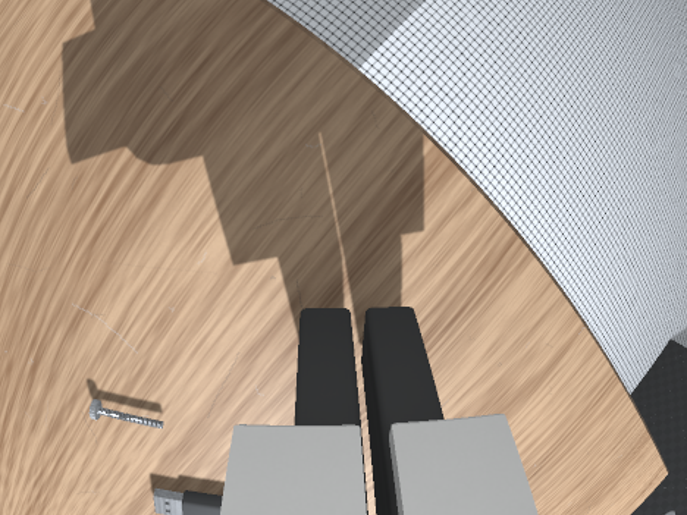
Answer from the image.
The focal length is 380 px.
what is distance between pixel (182,2) and the bolt at (118,414) 5.1 inches
what is distance between pixel (640,112) and the plug at (190,505) 65.9 inches
what is distance between pixel (354,8) and pixel (53,15) 38.8 inches
what is distance between pixel (513,175) and pixel (12,24) 45.6 inches
camera to the plug at (190,505) distance pls 4.5 inches
Pixel (640,112) — depth? 42.4 inches
